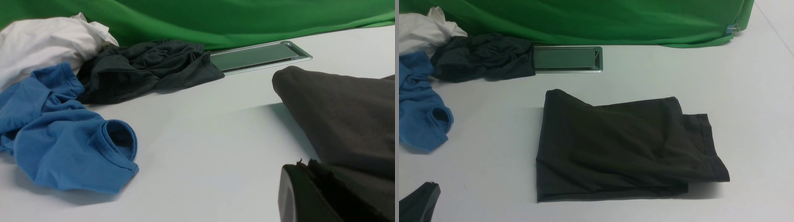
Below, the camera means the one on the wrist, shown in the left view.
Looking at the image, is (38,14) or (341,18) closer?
(38,14)

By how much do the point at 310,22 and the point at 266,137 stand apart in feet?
1.331

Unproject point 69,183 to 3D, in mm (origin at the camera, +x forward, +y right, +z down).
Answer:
(317, -146, 79)

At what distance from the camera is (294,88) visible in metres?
0.380

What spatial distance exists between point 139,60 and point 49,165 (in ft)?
0.840

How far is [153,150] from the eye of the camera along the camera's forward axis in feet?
1.238

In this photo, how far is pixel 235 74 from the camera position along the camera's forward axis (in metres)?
0.538

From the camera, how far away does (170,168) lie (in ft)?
1.132

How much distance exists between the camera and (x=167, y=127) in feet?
1.376

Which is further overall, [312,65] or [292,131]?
[312,65]

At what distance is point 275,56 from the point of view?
0.582 m

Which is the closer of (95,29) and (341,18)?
(95,29)

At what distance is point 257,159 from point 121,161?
0.548 feet

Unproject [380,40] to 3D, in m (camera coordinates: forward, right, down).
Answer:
(0.590, 0.384, -0.157)

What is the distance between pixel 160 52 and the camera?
52.8cm

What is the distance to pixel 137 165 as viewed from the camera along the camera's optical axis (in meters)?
0.342

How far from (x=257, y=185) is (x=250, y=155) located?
0.160 feet

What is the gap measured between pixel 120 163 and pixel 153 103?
0.537 ft

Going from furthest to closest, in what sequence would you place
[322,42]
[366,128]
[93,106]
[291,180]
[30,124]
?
1. [322,42]
2. [93,106]
3. [30,124]
4. [366,128]
5. [291,180]

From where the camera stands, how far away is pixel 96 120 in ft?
1.267

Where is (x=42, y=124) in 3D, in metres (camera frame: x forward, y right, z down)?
(0.371, -0.206, 0.014)

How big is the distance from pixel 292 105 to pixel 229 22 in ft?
1.028

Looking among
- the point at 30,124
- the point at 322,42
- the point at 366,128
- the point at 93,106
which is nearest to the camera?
the point at 366,128
